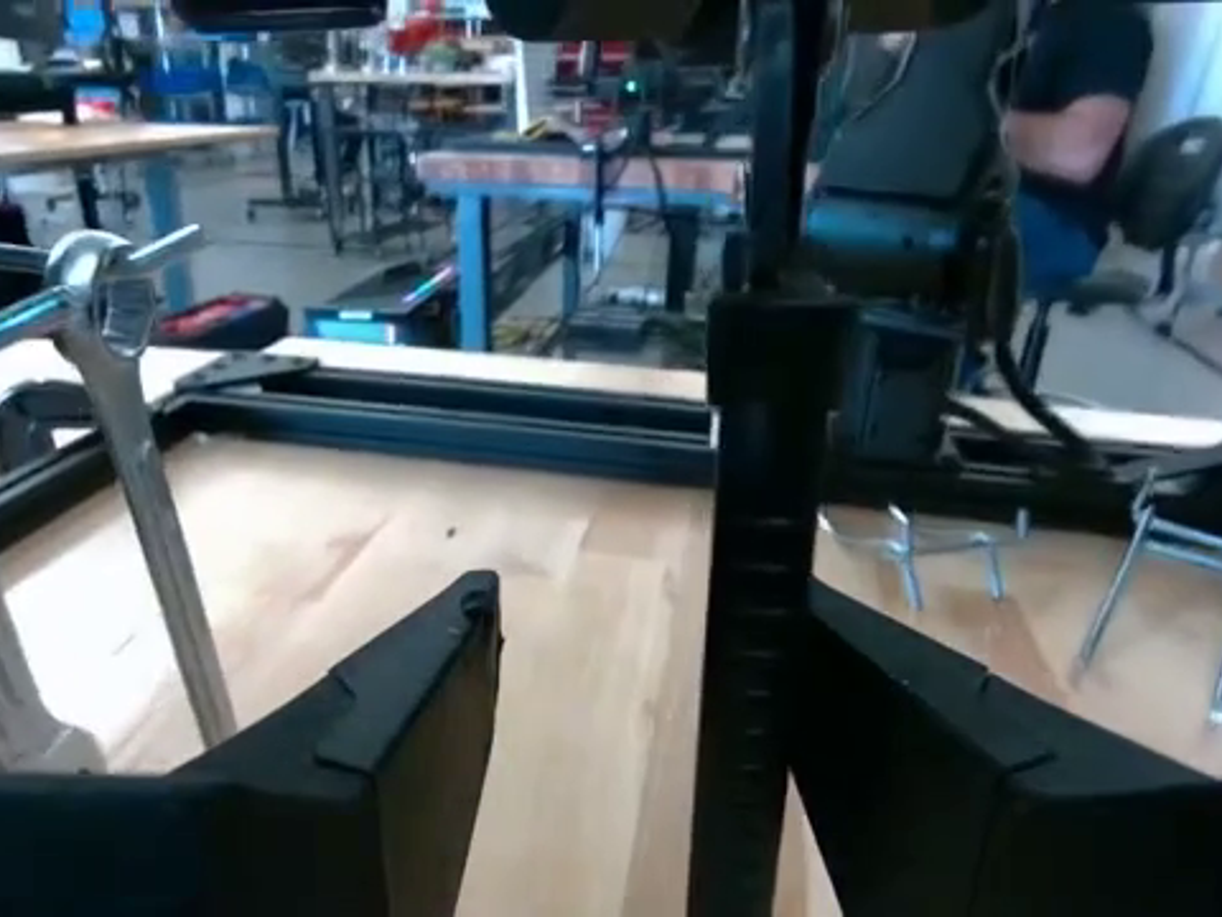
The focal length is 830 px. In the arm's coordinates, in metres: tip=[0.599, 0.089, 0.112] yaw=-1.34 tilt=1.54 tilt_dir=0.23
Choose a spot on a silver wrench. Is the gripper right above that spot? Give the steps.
Silver wrench: at (34, 742)
Where the gripper would land: below the image
Error right in the image ≈ -0.121 m
Error up in the image ≈ 0.041 m
Image right, in the arm's axes = (cos(yaw), sin(yaw)) = (cos(-1.34), sin(-1.34)) = (0.229, -0.973)
Image up, in the arm's axes = (-sin(yaw), cos(yaw)) = (0.973, 0.229)
Move = error right × image right + error up × image up = -0.121 × (0.229, -0.973) + 0.041 × (0.973, 0.229) = (0.012, 0.127) m
Target = tip + move = (0.599, 0.089) + (0.012, 0.127) = (0.611, 0.216) m
Distance to move = √(0.012² + 0.127²) = 0.128 m
Lined up (within 0.02 m)? 0.128 ≥ 0.02, so no
